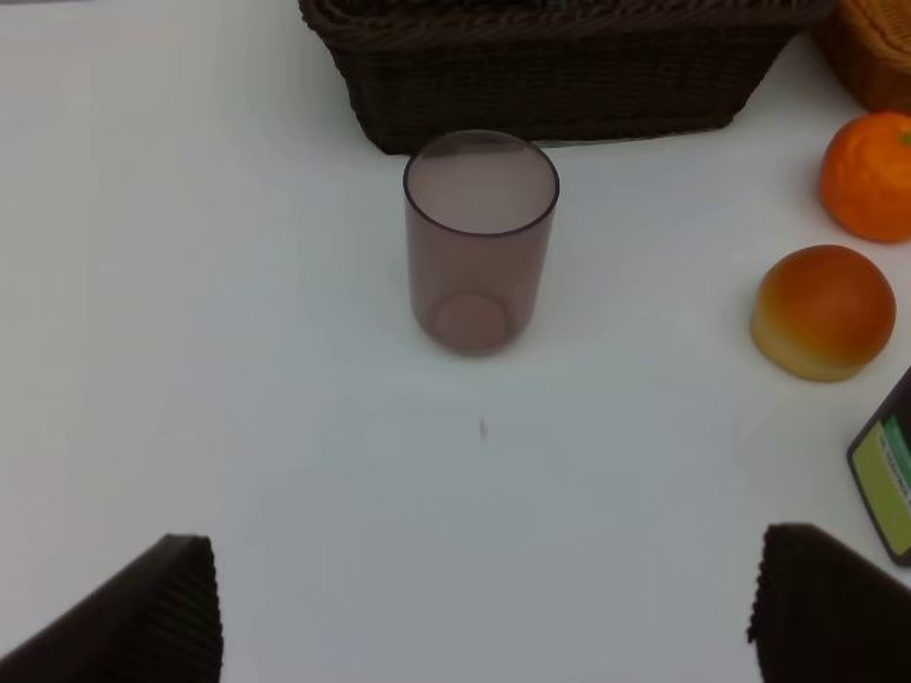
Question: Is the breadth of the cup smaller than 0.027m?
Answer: No.

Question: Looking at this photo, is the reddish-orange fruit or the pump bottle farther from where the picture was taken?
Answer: reddish-orange fruit

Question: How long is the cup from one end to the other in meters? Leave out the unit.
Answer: 0.107

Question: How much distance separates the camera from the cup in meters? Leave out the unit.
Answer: 0.352

